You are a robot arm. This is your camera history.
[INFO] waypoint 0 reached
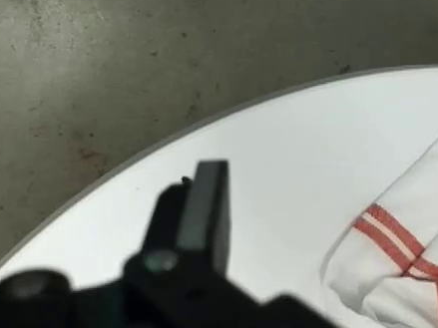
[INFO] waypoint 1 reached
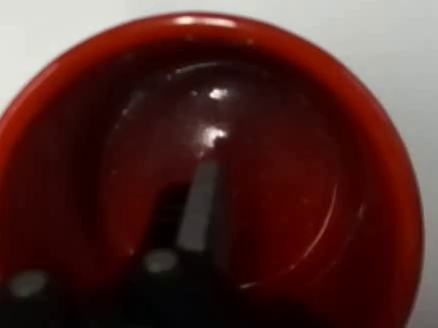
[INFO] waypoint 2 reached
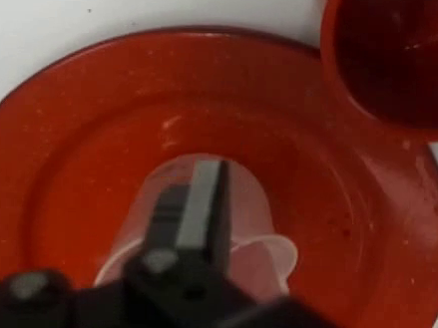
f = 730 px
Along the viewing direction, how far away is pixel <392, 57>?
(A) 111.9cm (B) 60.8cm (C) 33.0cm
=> C
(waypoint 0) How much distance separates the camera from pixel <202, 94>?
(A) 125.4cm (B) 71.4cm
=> A
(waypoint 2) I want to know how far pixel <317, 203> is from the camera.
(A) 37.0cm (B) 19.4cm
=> A
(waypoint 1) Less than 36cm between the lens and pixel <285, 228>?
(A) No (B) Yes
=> B
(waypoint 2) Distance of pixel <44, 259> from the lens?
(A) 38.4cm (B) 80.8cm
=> A
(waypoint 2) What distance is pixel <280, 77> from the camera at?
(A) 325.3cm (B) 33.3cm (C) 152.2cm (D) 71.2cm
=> B
